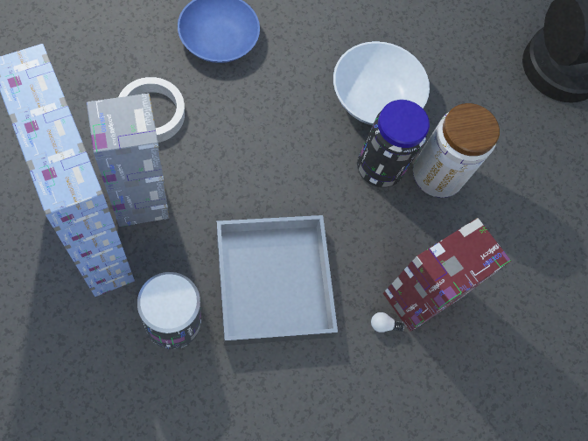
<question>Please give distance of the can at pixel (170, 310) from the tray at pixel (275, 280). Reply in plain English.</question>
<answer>distance from the can at pixel (170, 310) to the tray at pixel (275, 280) is roughly 0.185m</answer>
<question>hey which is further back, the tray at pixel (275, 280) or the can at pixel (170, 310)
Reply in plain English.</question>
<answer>When the tray at pixel (275, 280) and the can at pixel (170, 310) are compared by camera distance, the farther is the tray.</answer>
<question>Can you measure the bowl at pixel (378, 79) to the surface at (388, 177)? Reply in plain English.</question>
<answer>From the bowl at pixel (378, 79) to the surface at (388, 177) it is 0.190m.</answer>
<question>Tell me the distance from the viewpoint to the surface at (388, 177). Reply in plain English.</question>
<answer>From the viewpoint of this photo, the surface at (388, 177) is 0.966m away.</answer>
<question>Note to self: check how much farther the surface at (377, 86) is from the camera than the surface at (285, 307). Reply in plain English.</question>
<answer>Measured from the camera, the surface at (377, 86) sits behind the surface at (285, 307) by 0.145m.</answer>
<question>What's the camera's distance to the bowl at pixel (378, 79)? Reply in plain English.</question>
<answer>The depth of the bowl at pixel (378, 79) is 1.069m.</answer>
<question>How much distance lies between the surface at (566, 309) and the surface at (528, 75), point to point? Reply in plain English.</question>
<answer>The real-world distance between the surface at (566, 309) and the surface at (528, 75) is approximately 0.379m.</answer>
